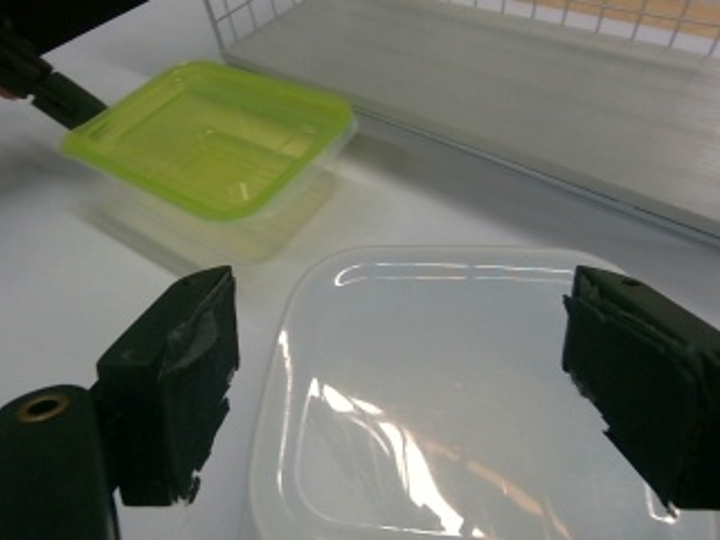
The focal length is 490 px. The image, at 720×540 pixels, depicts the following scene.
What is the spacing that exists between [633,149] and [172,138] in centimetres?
27.7

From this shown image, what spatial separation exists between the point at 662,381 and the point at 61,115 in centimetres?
34.8

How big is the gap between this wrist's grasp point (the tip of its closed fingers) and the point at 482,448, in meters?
0.12

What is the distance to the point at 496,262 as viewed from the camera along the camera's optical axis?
25.9 cm

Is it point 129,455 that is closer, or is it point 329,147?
point 129,455

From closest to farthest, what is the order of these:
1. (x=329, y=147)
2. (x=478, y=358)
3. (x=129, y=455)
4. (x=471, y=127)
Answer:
1. (x=129, y=455)
2. (x=478, y=358)
3. (x=329, y=147)
4. (x=471, y=127)

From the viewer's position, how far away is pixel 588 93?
0.32 meters

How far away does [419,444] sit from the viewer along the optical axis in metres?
0.20

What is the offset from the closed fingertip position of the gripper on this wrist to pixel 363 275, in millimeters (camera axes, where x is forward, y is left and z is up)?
(151, 7, 3)

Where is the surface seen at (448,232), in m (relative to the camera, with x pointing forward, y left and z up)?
(0.276, -0.050, 0.021)

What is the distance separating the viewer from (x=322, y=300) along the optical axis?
0.26 metres

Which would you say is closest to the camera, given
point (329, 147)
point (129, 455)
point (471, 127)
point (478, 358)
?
point (129, 455)

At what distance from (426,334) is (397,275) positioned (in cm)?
3.9

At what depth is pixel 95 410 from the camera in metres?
0.06

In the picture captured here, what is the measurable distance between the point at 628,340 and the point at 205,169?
27.4cm

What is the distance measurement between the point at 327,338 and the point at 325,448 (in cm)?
5.4

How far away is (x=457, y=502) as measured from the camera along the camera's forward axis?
0.19 meters

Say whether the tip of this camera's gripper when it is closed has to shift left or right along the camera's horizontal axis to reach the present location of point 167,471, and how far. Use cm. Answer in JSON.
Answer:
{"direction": "left", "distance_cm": 3.6}

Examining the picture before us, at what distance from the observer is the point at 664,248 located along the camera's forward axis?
0.25 m

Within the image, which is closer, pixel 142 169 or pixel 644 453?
pixel 644 453

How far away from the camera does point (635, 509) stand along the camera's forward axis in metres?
0.18

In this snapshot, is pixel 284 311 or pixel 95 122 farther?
pixel 95 122

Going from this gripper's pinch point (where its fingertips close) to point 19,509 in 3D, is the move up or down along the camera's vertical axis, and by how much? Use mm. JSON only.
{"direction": "down", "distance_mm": 17}

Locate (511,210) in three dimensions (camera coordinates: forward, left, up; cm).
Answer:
(28.0, -8.7, 3.4)

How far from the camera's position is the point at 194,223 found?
30.2cm

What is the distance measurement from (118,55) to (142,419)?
1.608 feet

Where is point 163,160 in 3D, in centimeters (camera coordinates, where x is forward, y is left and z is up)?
(30.0, 12.1, 6.7)
